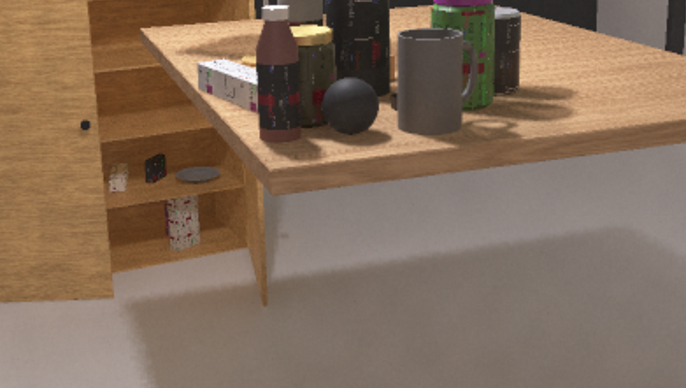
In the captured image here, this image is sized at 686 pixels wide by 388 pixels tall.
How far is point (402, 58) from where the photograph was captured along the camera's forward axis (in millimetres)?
1131

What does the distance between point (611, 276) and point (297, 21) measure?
6.162ft

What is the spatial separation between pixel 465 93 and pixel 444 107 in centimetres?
7.2

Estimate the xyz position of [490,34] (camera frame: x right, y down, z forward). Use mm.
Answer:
(185, -201, 1223)

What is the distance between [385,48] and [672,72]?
43.4 cm

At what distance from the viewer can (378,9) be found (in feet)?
4.227

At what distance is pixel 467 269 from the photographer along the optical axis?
2.921 m

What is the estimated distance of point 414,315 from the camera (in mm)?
2643

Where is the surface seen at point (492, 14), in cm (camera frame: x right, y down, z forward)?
(18.6, -22.4, 121.8)

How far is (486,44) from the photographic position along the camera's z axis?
122.2cm

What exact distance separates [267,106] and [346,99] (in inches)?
3.58

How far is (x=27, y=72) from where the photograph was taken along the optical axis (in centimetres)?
253.1

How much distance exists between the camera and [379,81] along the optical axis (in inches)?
52.04

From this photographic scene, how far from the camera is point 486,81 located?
1.238 metres

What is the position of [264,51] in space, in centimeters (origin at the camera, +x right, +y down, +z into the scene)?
(-8.9, -16.1, 109.3)

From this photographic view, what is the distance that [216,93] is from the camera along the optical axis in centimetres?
134.7
